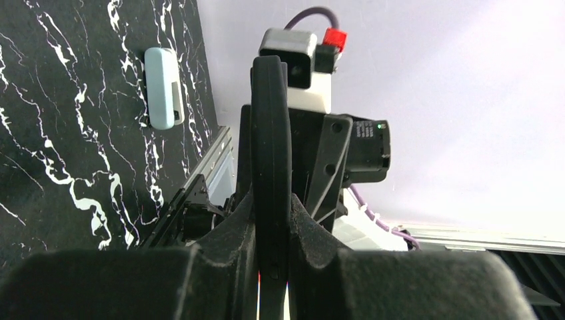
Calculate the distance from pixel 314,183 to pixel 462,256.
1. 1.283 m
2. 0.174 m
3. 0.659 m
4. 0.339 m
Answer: 2
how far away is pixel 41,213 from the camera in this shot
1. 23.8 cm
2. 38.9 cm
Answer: 1
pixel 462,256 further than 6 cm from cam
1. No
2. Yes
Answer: 1
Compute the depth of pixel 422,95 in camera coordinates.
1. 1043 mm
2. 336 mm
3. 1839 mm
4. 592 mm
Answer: 4
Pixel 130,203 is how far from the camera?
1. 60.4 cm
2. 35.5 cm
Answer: 2
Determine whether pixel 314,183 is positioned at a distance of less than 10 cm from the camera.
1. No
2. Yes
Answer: 1
